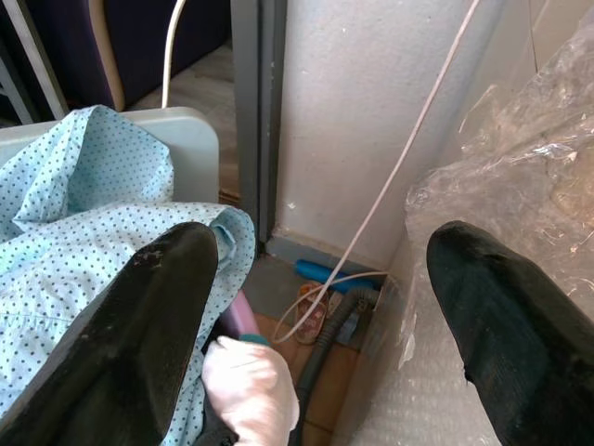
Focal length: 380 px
is the surface at <95, 275> nearer to camera compared to the surface at <475, 175>
Answer yes or no.
No
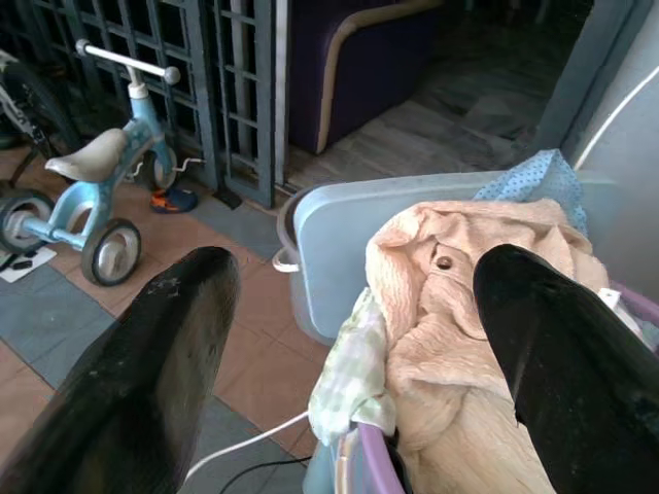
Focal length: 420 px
is the surface at <91, 45> nearer to camera compared to the surface at <455, 387>
Answer yes or no.
No
